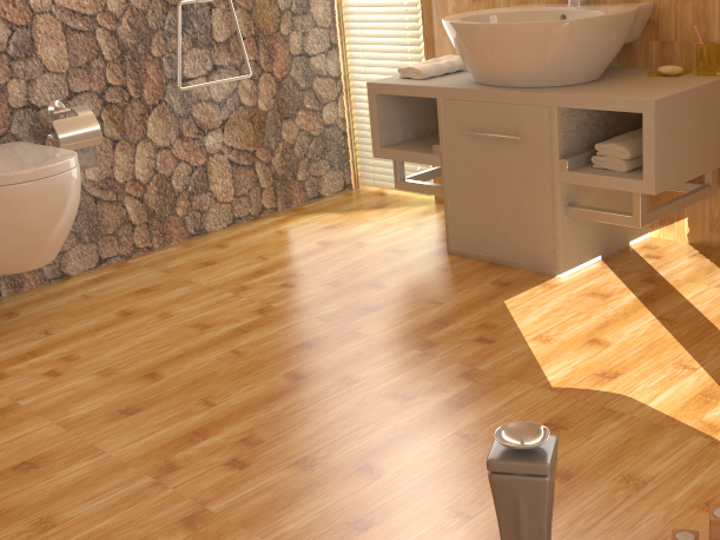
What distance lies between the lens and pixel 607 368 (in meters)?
2.56

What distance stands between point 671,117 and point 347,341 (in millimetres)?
1094

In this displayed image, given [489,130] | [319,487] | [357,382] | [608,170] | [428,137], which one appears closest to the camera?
[319,487]

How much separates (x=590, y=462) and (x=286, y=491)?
628 mm

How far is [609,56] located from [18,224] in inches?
71.7

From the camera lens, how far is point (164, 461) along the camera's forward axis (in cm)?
232

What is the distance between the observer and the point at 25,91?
136 inches

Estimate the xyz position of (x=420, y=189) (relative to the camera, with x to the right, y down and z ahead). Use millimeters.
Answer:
(209, -279, 3614)

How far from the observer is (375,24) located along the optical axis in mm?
4236

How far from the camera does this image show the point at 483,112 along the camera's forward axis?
10.7ft

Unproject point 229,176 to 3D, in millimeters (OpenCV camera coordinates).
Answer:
(-507, -364, 4077)

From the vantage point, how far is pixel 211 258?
377 centimetres

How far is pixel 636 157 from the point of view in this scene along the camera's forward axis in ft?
9.98

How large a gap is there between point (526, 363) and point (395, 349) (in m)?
0.37

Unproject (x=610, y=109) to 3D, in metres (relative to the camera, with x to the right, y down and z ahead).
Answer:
(0.71, -0.45, 2.92)

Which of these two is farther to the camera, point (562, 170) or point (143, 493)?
point (562, 170)

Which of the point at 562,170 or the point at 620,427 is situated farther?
the point at 562,170

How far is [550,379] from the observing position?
8.33 ft

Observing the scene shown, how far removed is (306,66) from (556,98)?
148 cm

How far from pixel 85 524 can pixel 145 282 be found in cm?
155

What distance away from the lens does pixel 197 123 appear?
3935 millimetres

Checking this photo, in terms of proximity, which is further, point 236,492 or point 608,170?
point 608,170

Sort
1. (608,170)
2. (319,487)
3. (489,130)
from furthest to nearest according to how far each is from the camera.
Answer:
1. (489,130)
2. (608,170)
3. (319,487)
